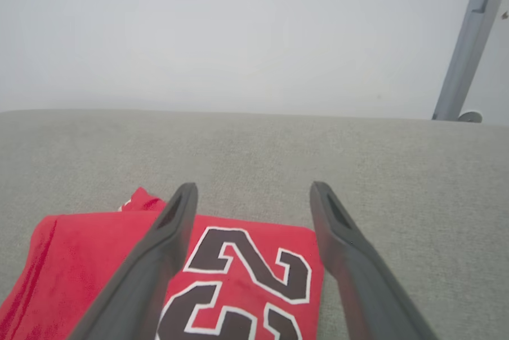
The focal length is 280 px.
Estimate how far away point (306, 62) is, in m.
0.54
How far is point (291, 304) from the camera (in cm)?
16.4
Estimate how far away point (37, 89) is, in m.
0.74
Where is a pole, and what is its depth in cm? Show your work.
Position in the image: (472, 29)
Edge pixels: (461, 24), (489, 33)
Size in pixels = √((489 − 461)² + (33 − 24)²) = 29 px
Real size ≈ 4.9 cm
Depth = focal length × real size ÷ size in pixels = 280 × 4.9 ÷ 29 = 47.3 cm
